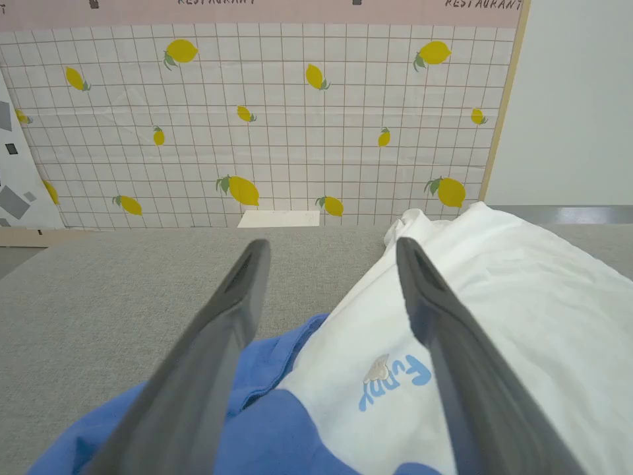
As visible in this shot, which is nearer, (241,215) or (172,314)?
(172,314)

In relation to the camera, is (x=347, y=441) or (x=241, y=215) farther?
(x=241, y=215)

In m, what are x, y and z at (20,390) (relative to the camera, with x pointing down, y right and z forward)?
(0.107, -0.205, 0.218)

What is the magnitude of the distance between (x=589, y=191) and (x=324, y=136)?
0.958 meters

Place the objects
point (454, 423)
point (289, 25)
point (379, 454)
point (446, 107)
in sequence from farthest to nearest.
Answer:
point (446, 107)
point (289, 25)
point (379, 454)
point (454, 423)

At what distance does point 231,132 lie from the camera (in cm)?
82.1

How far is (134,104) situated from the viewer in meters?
0.787

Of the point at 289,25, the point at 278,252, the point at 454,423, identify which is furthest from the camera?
the point at 289,25

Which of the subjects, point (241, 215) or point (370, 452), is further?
point (241, 215)

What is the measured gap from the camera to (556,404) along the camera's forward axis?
19.7 centimetres

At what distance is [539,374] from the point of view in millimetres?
215

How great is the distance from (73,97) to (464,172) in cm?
103.4

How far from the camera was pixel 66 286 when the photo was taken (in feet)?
1.049

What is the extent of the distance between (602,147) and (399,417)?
1.242m

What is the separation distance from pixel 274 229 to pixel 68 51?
2.436 ft

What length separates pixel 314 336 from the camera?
0.219 meters

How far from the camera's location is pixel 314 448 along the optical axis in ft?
0.555

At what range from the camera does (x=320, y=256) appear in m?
0.348

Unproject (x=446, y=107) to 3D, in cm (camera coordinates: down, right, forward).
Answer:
(-32.7, 32.4, 78.0)

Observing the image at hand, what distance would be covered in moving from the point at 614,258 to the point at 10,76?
4.036ft

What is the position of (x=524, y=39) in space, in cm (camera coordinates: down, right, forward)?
(-54.8, 57.4, 83.6)

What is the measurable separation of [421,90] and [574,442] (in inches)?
30.01

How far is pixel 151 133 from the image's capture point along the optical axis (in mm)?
824
